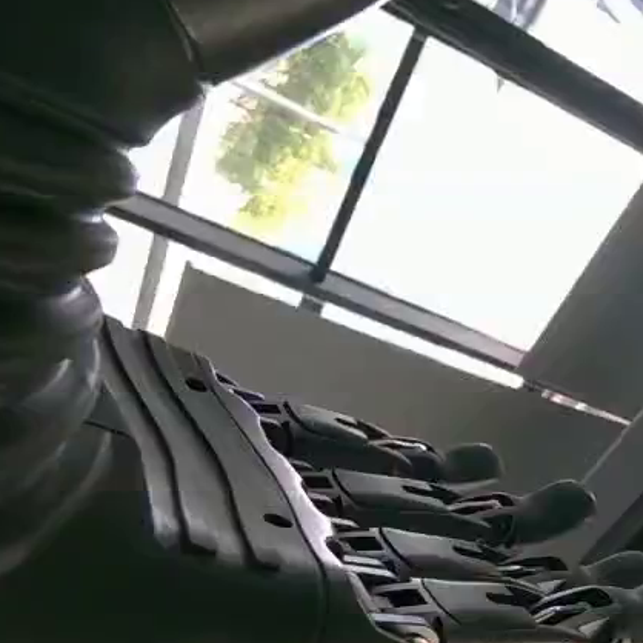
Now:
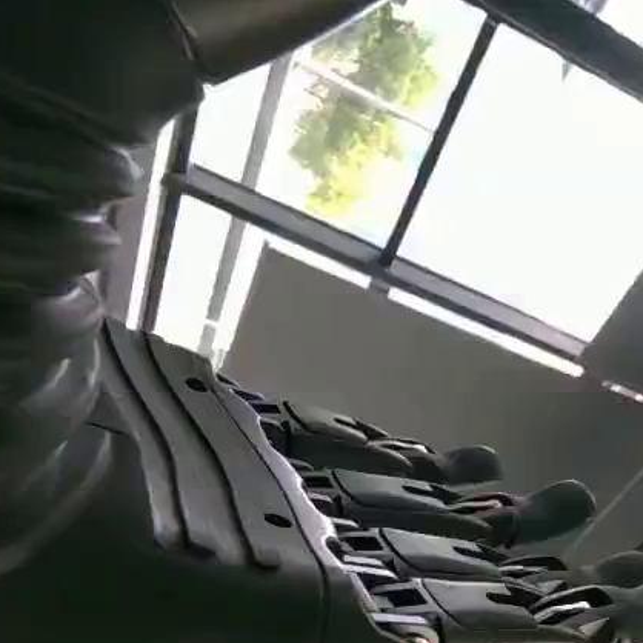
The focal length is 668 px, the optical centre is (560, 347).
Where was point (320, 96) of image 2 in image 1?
[248, 107]
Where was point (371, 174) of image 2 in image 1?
[303, 188]
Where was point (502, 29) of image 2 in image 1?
[430, 43]
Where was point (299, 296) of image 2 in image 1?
[225, 314]
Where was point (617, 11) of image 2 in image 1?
[547, 25]
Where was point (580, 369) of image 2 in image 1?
[519, 380]
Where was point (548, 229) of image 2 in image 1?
[484, 240]
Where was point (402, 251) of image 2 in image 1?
[335, 266]
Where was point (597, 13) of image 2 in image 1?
[528, 27]
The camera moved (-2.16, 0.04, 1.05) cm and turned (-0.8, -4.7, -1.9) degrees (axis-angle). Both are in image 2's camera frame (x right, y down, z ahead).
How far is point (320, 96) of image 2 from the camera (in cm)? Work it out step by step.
Same point in image 1: (248, 107)
Lens distortion: small
With the camera's turn undone = (248, 107) rotated by (0.8, 4.7, 1.9) degrees = (319, 96)
Shift in x = 319 − 320 = -1 px, too small to triangulate
Depth by eye ≈ 257.5 cm
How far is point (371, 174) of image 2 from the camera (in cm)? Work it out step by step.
Same point in image 1: (303, 188)
Lens distortion: small
With the camera's turn undone = (303, 188) rotated by (0.8, 4.7, 1.9) degrees = (369, 175)
Shift in x = 369 − 371 = -2 px, too small to triangulate
Depth by eye ≈ 273.9 cm
